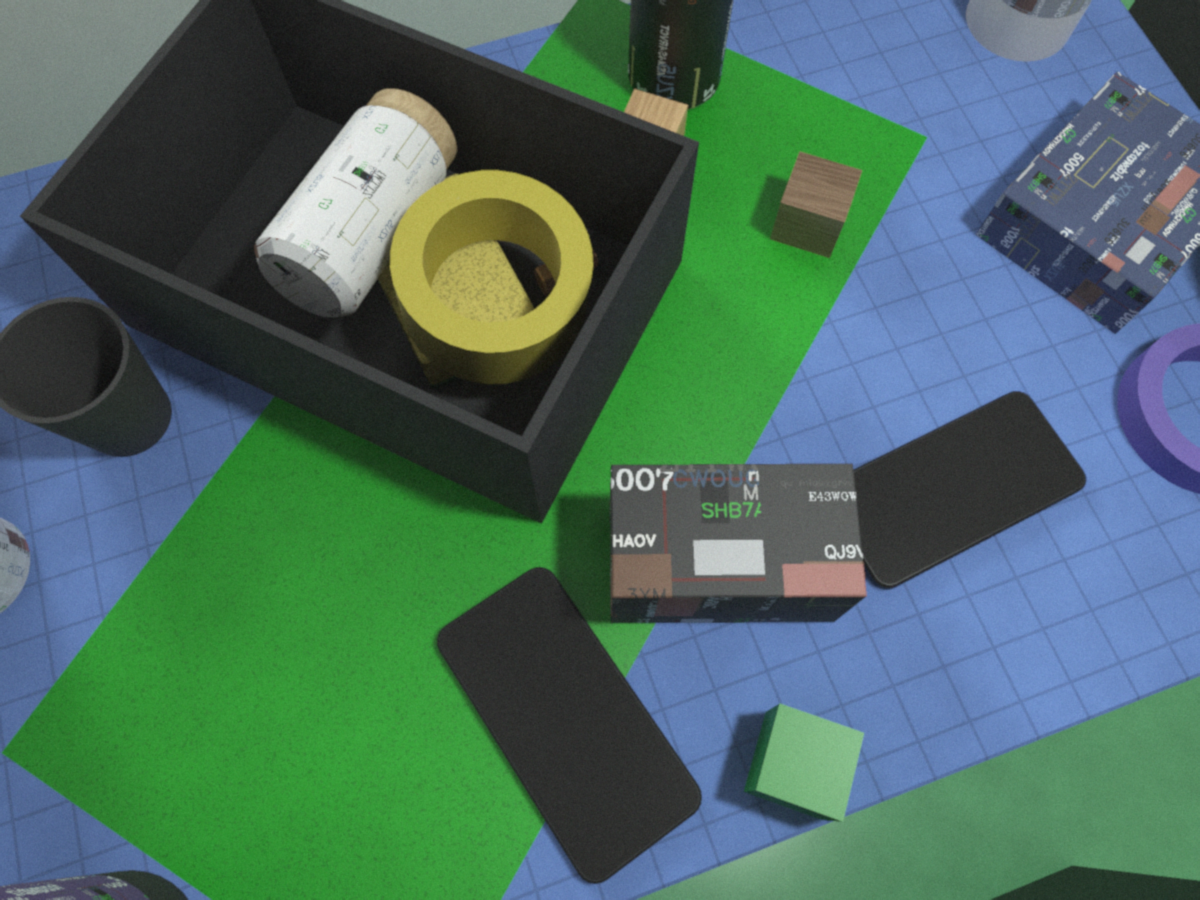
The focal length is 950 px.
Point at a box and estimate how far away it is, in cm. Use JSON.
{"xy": [1106, 204], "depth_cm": 58.6}
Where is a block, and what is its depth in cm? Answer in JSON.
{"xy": [815, 204], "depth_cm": 59.3}
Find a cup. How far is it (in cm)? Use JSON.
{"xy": [75, 370], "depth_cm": 56.5}
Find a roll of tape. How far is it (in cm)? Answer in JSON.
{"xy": [484, 219], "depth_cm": 55.5}
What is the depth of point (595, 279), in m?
0.618
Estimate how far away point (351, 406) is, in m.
0.526
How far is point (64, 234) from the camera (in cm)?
49.3
